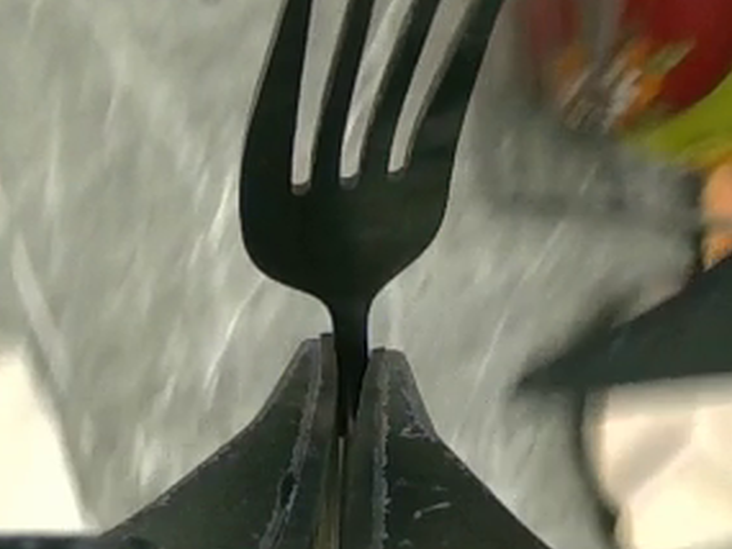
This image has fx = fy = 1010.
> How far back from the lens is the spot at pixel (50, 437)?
around 39 centimeters
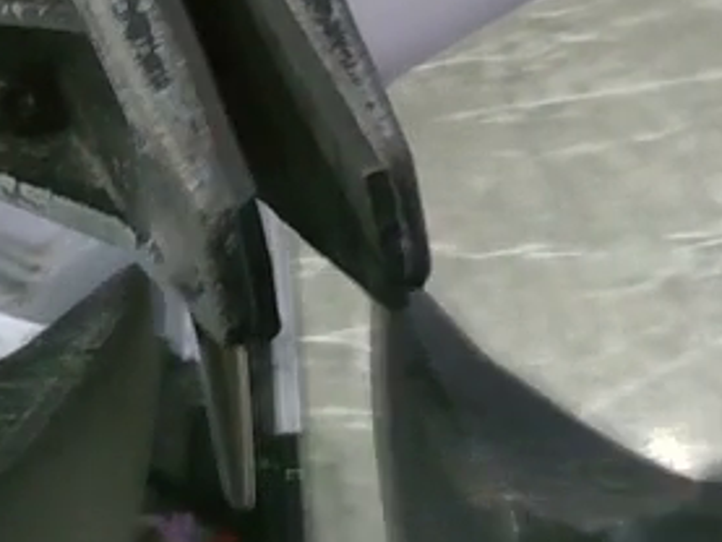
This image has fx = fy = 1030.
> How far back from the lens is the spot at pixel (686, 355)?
around 52 centimeters
